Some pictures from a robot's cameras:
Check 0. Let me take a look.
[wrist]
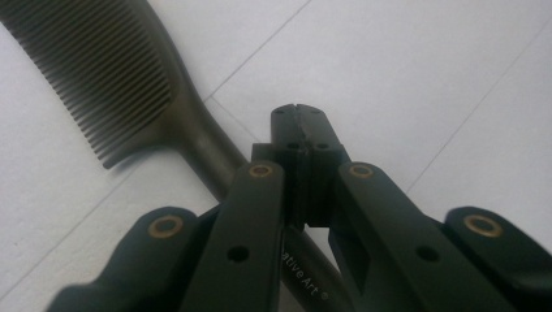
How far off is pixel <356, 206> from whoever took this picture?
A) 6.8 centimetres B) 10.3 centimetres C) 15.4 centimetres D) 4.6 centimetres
A) 6.8 centimetres
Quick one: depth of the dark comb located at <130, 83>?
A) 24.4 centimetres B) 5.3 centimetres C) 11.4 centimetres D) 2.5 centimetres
C) 11.4 centimetres
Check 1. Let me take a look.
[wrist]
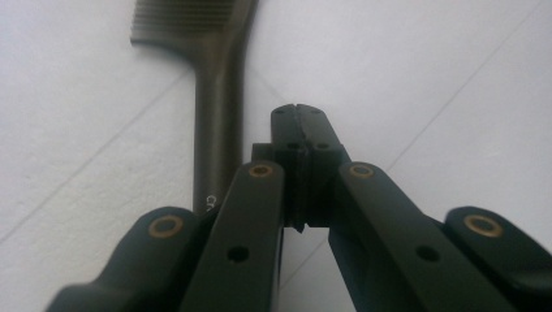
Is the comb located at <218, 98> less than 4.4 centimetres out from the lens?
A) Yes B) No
B) No
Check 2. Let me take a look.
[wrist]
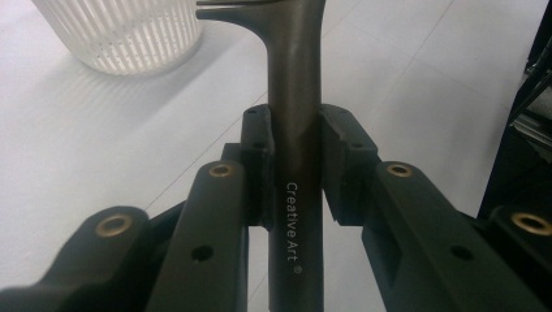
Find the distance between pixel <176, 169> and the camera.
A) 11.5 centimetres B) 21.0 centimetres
B) 21.0 centimetres
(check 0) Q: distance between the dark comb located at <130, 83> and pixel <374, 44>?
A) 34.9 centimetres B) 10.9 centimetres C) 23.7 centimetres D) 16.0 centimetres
B) 10.9 centimetres
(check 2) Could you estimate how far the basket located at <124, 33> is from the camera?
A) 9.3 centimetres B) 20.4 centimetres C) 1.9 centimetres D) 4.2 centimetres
B) 20.4 centimetres
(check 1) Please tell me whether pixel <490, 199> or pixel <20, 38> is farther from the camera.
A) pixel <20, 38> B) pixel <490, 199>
B) pixel <490, 199>
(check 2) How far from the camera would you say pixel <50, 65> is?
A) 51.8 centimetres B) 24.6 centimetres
B) 24.6 centimetres
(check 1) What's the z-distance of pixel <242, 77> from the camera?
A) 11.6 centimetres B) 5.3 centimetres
A) 11.6 centimetres
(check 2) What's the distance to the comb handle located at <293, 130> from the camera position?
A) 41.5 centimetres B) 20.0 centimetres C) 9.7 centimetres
C) 9.7 centimetres
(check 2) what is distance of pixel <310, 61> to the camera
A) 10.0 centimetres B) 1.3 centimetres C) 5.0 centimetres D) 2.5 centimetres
A) 10.0 centimetres
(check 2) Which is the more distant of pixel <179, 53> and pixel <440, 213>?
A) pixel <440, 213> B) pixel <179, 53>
B) pixel <179, 53>
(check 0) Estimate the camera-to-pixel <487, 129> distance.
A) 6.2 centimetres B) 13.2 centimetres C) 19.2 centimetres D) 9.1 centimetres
B) 13.2 centimetres
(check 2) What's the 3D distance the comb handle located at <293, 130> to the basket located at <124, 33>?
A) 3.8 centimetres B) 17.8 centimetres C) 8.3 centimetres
B) 17.8 centimetres
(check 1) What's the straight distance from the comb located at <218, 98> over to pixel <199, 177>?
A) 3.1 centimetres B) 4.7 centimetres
A) 3.1 centimetres
